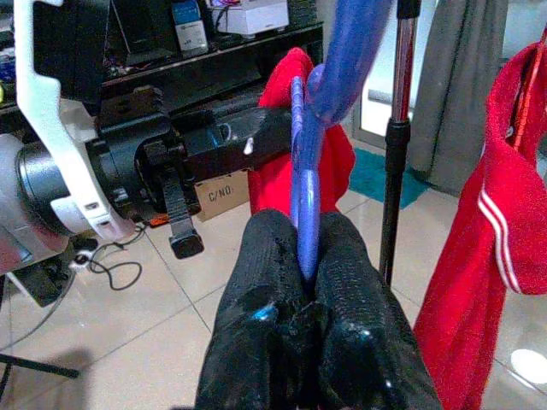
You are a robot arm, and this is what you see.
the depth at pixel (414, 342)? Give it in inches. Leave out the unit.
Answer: 2.4
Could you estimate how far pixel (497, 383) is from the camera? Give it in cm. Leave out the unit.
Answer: 83.8
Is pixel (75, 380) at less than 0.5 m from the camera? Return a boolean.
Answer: False
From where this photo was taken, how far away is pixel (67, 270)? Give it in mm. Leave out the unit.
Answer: 1236
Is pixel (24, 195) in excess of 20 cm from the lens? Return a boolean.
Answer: False
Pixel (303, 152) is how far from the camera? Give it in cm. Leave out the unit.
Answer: 6.8
